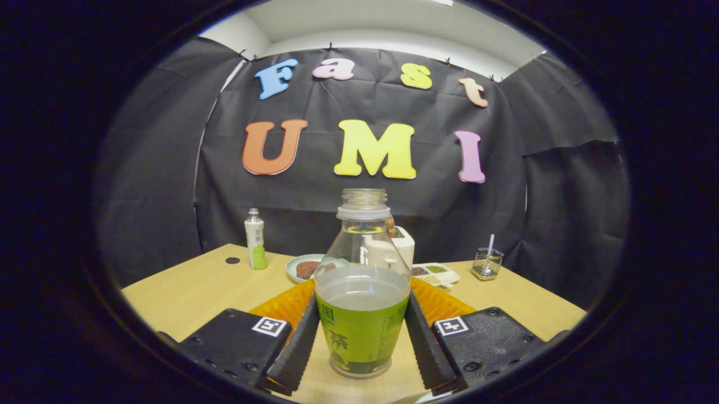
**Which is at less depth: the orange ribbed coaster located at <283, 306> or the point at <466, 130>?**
orange ribbed coaster located at <283, 306>

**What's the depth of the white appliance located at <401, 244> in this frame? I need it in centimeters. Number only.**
40.4

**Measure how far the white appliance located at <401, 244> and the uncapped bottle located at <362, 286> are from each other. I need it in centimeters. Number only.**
33.1

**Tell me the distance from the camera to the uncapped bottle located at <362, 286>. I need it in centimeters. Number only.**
8.9

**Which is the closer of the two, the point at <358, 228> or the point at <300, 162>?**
point at <358, 228>

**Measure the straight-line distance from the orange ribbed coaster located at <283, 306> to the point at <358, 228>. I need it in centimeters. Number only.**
7.5

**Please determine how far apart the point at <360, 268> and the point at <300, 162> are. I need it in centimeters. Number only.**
71.0

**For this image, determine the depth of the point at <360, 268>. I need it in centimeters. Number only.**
9.5

